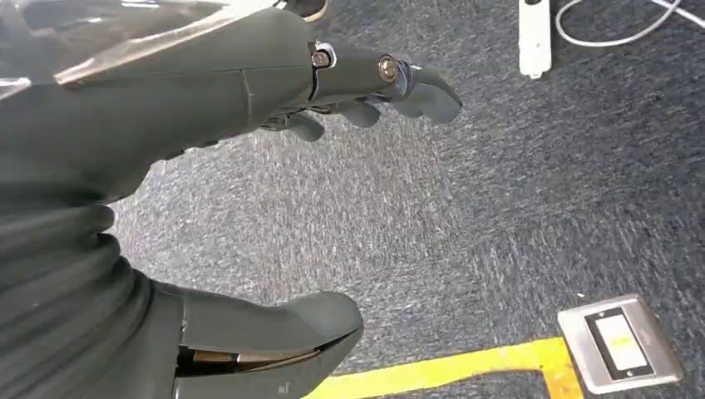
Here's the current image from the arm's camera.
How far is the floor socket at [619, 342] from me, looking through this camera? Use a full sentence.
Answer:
The floor socket at [619, 342] sits 19.9 in from the camera.
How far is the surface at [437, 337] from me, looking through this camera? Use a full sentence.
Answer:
The surface at [437, 337] sits 24.2 in from the camera.
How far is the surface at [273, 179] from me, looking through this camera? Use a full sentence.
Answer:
The surface at [273, 179] sits 35.0 in from the camera.
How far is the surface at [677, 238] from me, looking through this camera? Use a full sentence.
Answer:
The surface at [677, 238] sits 20.4 in from the camera.
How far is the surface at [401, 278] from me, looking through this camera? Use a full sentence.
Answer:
The surface at [401, 278] sits 26.6 in from the camera.
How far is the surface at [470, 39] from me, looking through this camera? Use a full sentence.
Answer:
The surface at [470, 39] sits 30.4 in from the camera.
